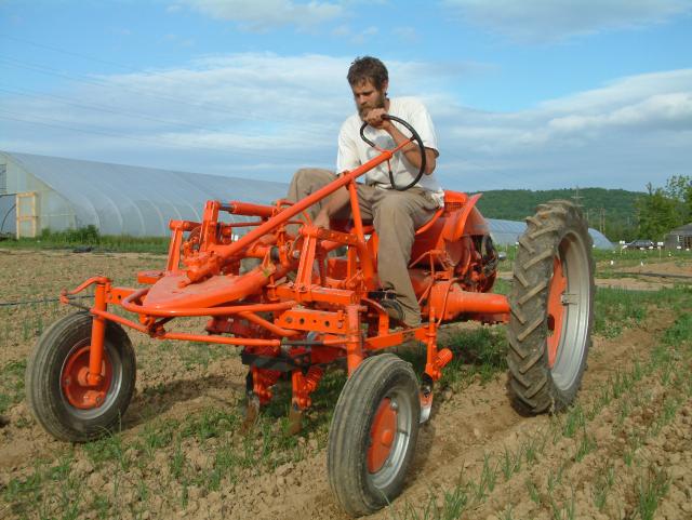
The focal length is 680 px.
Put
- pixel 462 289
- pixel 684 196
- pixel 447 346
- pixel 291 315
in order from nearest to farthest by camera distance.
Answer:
1. pixel 291 315
2. pixel 462 289
3. pixel 447 346
4. pixel 684 196

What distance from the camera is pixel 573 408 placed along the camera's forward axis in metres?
4.38

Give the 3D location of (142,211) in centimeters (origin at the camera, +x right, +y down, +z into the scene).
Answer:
(-779, -186, 2589)

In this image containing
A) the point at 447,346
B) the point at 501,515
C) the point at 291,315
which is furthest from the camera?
the point at 447,346

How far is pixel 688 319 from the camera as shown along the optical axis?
7766 mm

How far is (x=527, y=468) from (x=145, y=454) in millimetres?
2015

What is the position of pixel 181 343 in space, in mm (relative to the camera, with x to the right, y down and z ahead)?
(-1611, 813, 6617)

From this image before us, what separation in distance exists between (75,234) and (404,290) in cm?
2136

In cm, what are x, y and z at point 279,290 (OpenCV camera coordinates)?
(-34, 16, 348)

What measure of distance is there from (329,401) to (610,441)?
181 centimetres

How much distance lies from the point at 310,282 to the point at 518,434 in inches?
62.0

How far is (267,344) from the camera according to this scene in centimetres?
318

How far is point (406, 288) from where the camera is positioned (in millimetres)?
4035

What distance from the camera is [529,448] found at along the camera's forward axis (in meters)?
3.52

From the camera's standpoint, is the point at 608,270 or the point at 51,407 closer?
the point at 51,407

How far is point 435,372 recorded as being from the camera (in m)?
3.93

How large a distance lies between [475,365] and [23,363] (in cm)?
377

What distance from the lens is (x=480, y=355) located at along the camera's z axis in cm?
605

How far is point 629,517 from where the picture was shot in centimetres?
281

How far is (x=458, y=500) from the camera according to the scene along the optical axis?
9.27 feet

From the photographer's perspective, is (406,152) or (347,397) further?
(406,152)

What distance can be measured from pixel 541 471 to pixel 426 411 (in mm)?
708

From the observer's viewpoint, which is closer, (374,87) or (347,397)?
(347,397)
